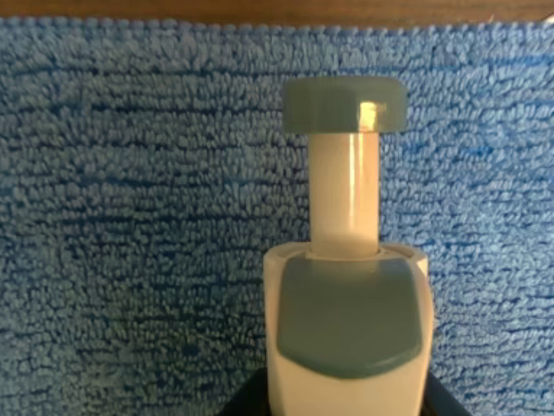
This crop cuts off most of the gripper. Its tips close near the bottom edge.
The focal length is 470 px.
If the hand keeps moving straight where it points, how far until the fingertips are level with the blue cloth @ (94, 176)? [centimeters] 1.9 centimeters
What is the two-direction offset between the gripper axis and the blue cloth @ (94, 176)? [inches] 2.0 inches to the left; 1.6 inches up
